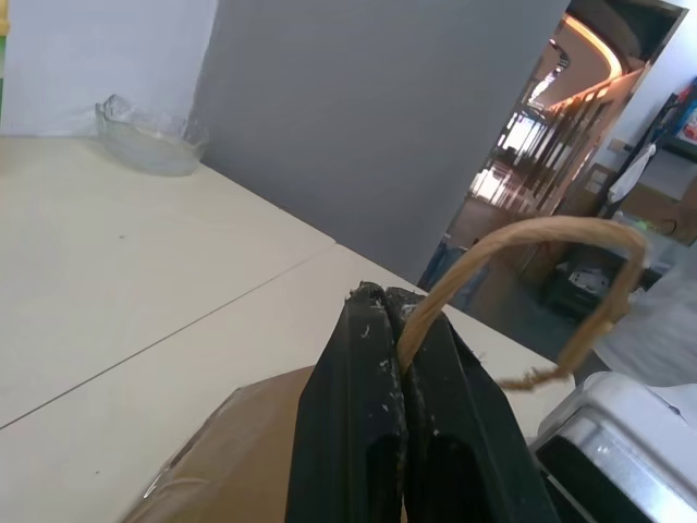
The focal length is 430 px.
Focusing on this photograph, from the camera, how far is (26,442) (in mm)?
231

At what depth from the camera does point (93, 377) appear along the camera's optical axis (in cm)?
28.4

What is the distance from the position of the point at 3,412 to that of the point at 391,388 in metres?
0.28

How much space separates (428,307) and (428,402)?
1.7cm

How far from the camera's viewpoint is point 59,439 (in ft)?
0.79

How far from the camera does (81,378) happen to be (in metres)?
0.28

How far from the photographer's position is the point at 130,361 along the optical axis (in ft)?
1.01

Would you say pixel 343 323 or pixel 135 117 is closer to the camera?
pixel 343 323

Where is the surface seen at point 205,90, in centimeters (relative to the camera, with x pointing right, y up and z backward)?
(-25.7, 31.3, -76.6)

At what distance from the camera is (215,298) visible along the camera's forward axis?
0.42 meters

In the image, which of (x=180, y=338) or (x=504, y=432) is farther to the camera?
(x=180, y=338)

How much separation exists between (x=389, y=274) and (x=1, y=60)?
49.6 cm

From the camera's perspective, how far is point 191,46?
2.341 ft

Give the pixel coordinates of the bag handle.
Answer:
[512, 242]

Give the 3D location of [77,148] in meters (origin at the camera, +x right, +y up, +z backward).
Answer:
(-0.366, 0.158, -0.574)

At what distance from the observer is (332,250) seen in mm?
633

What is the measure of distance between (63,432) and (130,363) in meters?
0.07
